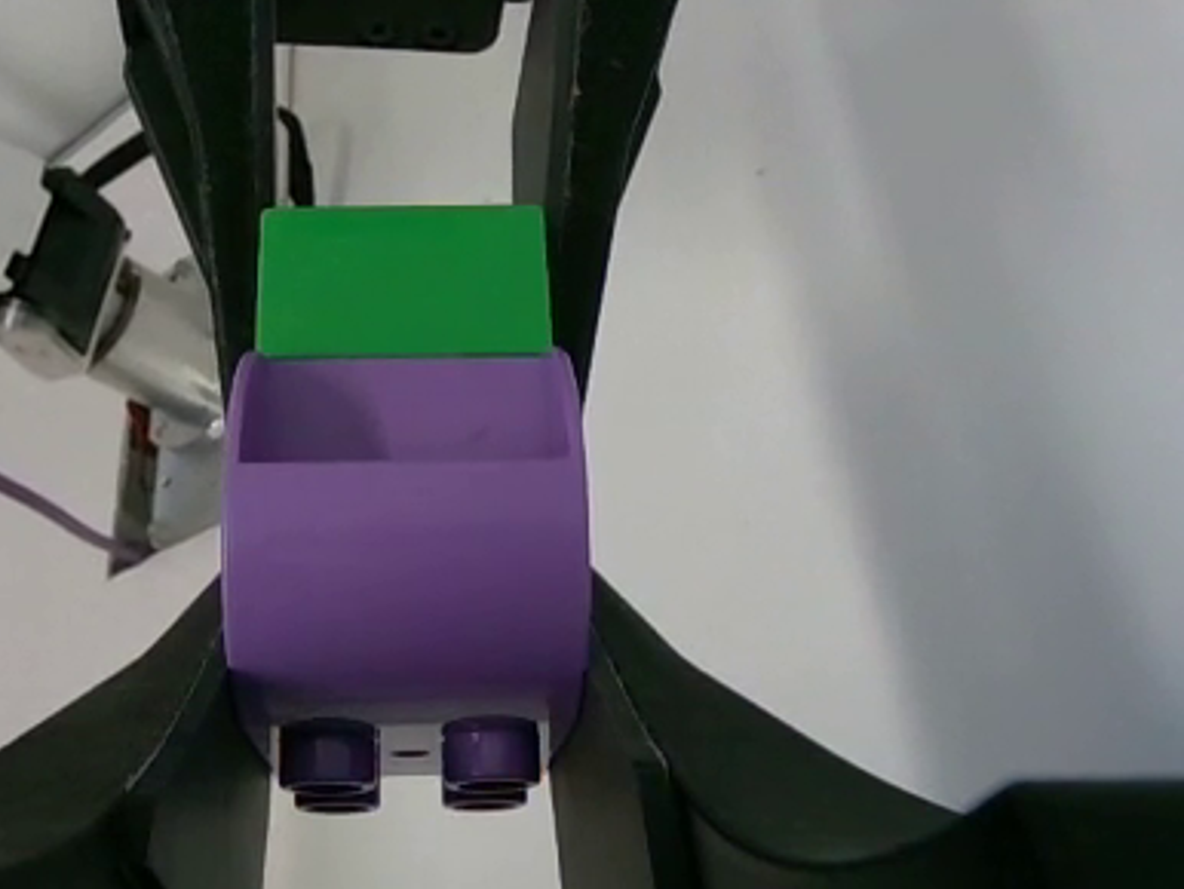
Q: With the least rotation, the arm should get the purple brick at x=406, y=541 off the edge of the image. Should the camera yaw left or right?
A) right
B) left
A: A) right
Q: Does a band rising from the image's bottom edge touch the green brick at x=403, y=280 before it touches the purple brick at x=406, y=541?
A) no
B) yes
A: A) no
